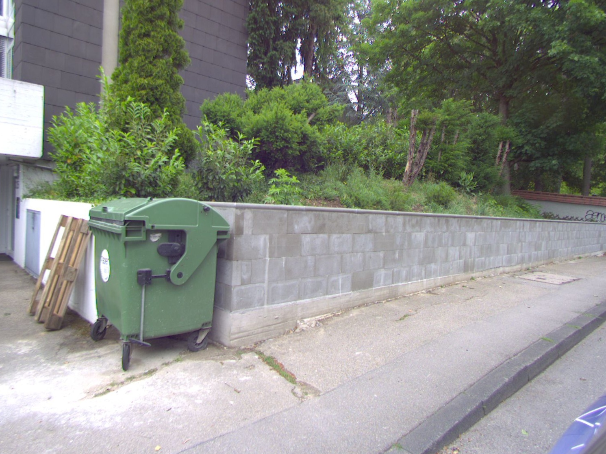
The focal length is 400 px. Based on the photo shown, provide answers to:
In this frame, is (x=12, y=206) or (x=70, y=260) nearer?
(x=70, y=260)

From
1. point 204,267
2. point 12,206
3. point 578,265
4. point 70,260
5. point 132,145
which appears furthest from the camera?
point 578,265

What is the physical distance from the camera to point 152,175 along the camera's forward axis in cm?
464

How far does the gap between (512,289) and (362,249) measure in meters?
3.40

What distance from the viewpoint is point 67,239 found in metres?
4.48

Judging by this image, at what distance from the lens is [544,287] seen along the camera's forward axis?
7.82 metres

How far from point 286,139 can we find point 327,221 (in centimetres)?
247

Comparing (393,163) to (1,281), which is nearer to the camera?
(1,281)

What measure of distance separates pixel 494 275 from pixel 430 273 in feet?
8.21

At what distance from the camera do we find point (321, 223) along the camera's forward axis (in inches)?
194

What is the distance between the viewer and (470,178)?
46.2ft

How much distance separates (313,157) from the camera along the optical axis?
9.24 m

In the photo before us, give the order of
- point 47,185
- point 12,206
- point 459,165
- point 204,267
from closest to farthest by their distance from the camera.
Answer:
point 204,267, point 47,185, point 12,206, point 459,165

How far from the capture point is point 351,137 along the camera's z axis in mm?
11205

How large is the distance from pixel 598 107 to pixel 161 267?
20605 mm

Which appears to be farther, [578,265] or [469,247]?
[578,265]

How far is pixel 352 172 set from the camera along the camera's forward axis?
9.22 metres

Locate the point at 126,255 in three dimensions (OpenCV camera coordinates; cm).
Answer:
(-150, 23, 330)

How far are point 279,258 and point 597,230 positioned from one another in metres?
15.6

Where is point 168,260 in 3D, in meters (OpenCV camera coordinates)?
(-1.19, 0.28, 3.48)

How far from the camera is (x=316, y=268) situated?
16.1 ft

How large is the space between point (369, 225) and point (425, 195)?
575 cm

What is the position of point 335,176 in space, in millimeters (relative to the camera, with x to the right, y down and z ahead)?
(709, -1064, 8945)
